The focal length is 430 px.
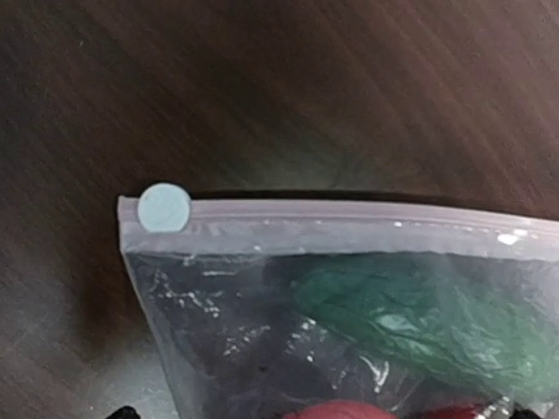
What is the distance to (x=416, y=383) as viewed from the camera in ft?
0.525

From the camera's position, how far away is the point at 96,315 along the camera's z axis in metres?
0.133

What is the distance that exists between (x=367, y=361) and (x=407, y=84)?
110 millimetres

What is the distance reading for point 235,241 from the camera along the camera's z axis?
5.54 inches

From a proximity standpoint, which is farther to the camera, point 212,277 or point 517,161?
point 517,161

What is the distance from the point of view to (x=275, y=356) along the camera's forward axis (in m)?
0.149

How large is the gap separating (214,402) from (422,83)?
5.78 inches

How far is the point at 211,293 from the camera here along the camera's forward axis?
0.469ft

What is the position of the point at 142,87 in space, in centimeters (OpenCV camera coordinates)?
(-4.5, -3.9, 13.3)

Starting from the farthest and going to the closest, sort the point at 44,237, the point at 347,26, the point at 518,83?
the point at 518,83 > the point at 347,26 > the point at 44,237

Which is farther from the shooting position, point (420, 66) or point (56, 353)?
point (420, 66)

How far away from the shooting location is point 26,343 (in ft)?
0.411

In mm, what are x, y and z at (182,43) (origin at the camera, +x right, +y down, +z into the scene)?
(-33, -55, 136)

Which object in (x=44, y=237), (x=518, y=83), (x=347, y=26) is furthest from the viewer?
(x=518, y=83)

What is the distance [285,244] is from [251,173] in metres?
0.026

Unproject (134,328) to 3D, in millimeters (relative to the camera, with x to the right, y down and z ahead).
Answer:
(-49, 39, 137)

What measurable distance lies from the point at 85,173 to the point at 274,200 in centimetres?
6.3

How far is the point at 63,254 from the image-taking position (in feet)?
0.422

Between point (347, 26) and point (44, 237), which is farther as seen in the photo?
point (347, 26)

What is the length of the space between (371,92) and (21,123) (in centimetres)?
12.4

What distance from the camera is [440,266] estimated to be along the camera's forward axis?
15.9cm

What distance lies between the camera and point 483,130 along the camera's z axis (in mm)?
176
